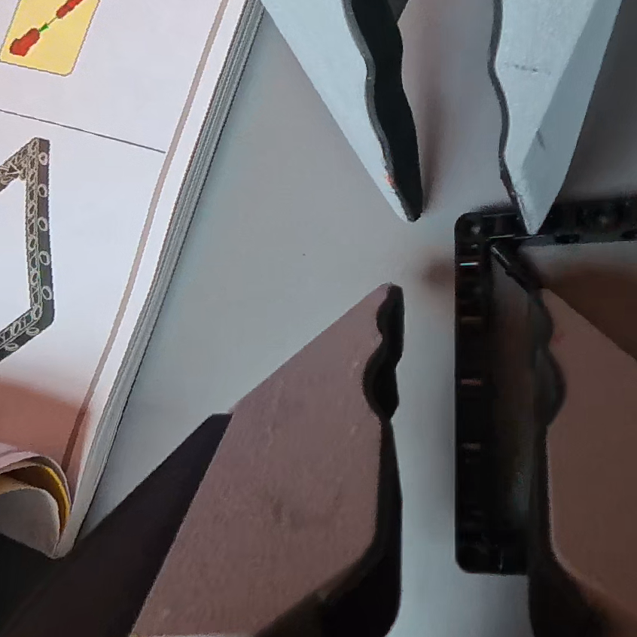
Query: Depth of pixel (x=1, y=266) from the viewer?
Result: 8.5 inches
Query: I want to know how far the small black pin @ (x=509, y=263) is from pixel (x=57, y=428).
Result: 5.4 inches
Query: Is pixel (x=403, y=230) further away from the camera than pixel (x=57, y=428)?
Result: no
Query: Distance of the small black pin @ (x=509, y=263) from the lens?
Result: 5.7 inches
